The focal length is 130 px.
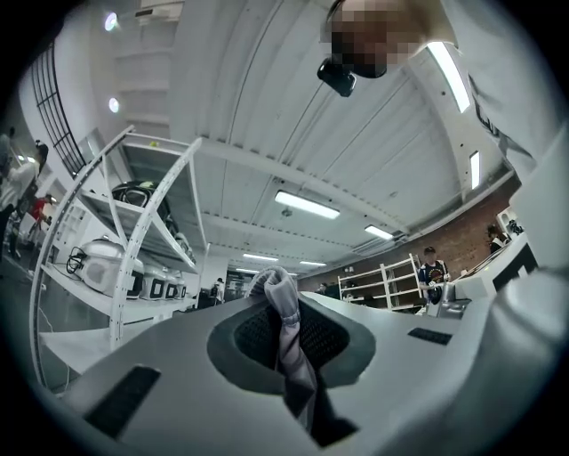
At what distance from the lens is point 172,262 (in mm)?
1234

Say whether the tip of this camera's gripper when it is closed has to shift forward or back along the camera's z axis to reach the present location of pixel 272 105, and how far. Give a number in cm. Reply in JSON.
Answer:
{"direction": "forward", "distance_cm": 107.6}

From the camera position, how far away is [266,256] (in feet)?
16.44

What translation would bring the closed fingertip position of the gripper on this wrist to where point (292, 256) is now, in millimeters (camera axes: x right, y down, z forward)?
(222, 1166, 5158)

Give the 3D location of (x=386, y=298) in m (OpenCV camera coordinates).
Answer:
(3.112, 2.258, 3.325)

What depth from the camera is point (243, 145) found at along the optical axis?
1631mm

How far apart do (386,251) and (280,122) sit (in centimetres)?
496.9

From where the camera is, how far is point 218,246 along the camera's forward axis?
14.840 feet

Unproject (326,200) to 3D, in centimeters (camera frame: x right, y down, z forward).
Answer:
(79.8, -50.4, 256.9)

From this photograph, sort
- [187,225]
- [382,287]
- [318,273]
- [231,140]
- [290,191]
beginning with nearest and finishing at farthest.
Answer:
1. [187,225]
2. [231,140]
3. [290,191]
4. [382,287]
5. [318,273]

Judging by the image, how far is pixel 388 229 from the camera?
3.35 meters

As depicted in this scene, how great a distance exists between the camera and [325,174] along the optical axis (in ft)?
6.69

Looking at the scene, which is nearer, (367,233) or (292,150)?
(292,150)

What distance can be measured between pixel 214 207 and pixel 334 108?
284.7 centimetres

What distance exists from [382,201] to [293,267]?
392.3cm

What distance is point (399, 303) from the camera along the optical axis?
10.085 feet

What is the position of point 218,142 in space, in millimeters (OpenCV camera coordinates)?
(-912, -1120, 1525)

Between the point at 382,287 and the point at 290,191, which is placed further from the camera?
the point at 382,287

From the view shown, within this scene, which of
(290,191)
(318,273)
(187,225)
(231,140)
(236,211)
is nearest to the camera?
(187,225)

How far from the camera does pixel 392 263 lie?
3.73 meters

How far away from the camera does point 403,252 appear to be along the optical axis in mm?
3518

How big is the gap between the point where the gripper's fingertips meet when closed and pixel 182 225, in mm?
1769

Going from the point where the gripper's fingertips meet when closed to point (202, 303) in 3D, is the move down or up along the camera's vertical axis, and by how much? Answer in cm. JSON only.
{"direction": "down", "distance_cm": 192.7}

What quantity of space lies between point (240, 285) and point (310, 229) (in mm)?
3762

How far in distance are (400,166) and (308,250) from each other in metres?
3.69

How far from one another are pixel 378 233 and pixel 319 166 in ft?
7.54

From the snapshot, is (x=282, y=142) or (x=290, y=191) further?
(x=290, y=191)
